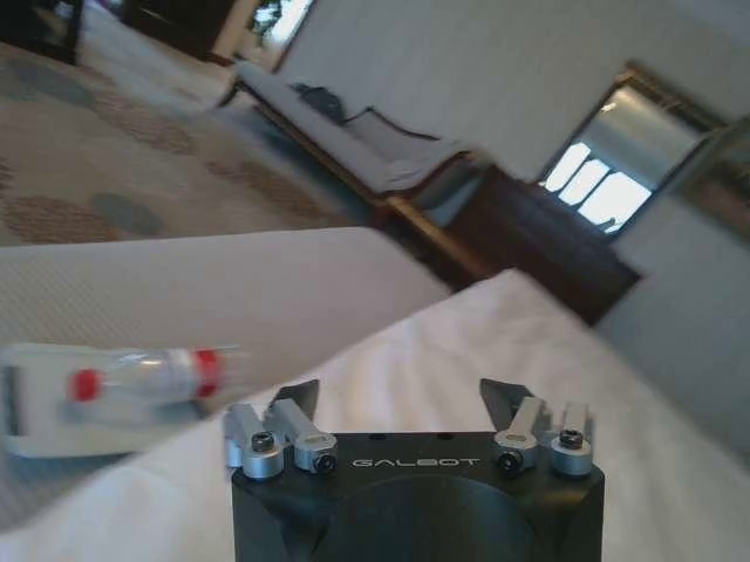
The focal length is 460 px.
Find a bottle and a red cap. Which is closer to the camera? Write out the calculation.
Bottle: at (159, 377), depth ≈ 50.0 cm
Red cap: at (84, 389), depth ≈ 45.0 cm
Depths: 45.0 < 50.0
Closer to the camera: red cap
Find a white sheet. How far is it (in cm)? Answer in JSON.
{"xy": [677, 492], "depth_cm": 82.4}
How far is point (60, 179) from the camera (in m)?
1.513
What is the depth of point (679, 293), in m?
3.101
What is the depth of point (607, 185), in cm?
315.6
